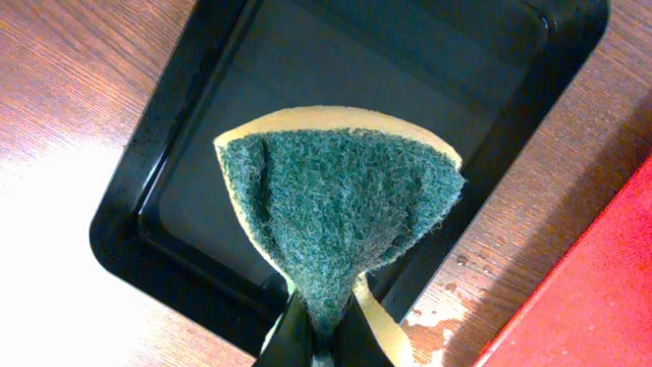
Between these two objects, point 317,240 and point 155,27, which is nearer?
point 317,240

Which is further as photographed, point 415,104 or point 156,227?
point 156,227

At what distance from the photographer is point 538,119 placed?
17.1cm

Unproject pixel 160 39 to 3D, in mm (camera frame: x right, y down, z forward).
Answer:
(-110, -96, 218)

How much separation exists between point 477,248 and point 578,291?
75 mm

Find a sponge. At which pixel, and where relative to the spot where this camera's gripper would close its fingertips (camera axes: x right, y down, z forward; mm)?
(341, 213), offset (4, -28, -26)

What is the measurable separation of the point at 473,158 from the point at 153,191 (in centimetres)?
21.5

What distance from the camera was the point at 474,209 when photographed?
0.593 feet

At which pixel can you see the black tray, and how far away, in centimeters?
(409, 70), 20.7 centimeters

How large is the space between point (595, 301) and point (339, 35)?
0.247 meters

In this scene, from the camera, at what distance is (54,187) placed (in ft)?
0.778

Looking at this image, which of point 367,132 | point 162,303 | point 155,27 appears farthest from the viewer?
point 155,27

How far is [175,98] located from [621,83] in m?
0.276

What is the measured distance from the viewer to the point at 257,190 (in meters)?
0.071

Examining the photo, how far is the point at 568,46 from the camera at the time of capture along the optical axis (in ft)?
0.592

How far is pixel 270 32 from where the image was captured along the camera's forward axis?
0.684 ft

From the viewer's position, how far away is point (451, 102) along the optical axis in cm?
20.9

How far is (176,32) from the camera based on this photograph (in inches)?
8.53

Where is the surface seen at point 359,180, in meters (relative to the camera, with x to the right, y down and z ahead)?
(0.007, -0.001, 0.069)
